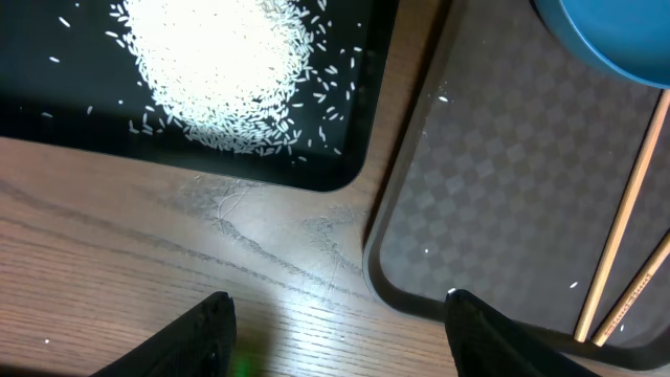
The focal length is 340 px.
In this image, the depth of the black tray at (63,119) is roughly 223 mm.
Between the surface at (478,252) and the black tray at (63,119), the distance is 311 mm.
The distance from the camera to the surface at (478,252) comes out to 266 mm.
The surface at (9,80) appears at a camera distance of 215 mm.
In camera coordinates, the surface at (274,301) has a depth of 268 mm.
The surface at (9,80) and the surface at (316,291) sit about 250 mm from each other.
The distance between the lens and the surface at (511,264) is 271 mm.
